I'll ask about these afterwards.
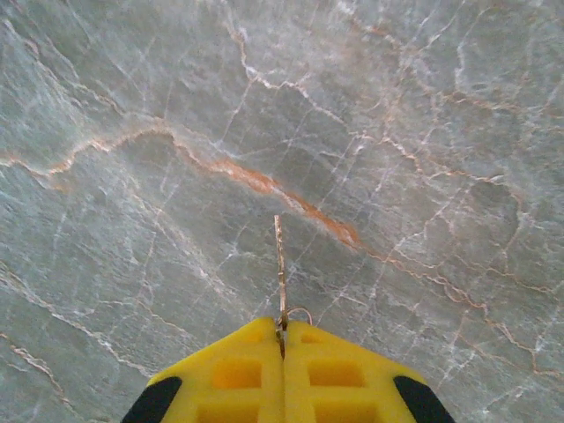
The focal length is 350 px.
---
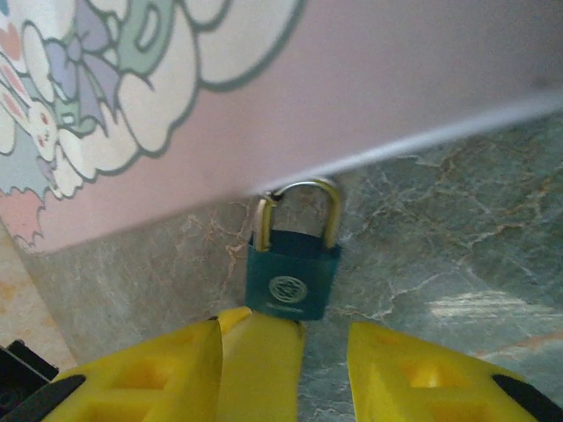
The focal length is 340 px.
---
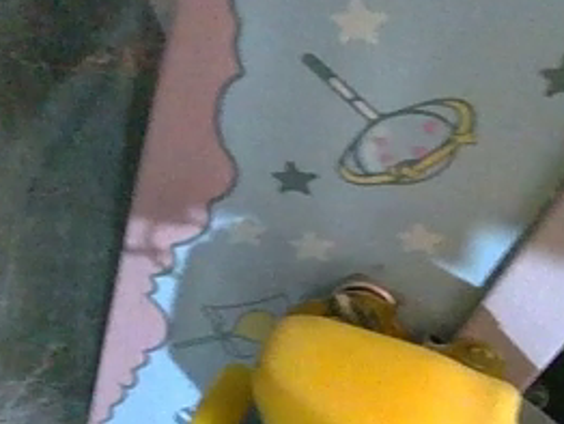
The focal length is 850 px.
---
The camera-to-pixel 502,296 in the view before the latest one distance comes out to 3.8 inches.
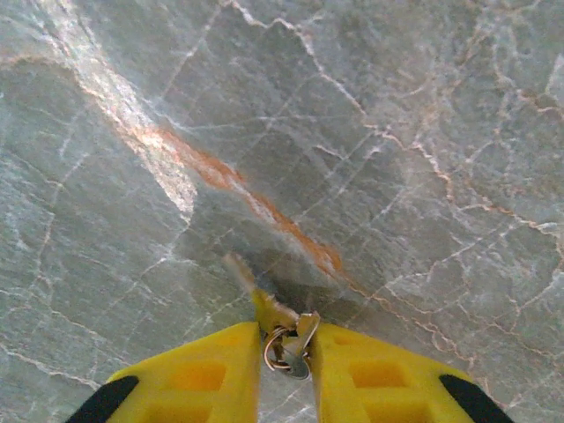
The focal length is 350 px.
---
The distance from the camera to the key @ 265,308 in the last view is 3.4 inches.
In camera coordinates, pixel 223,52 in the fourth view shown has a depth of 2.4 inches.
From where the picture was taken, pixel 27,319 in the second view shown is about 20.9 inches away.
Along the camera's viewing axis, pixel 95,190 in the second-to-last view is 7.7 inches out.
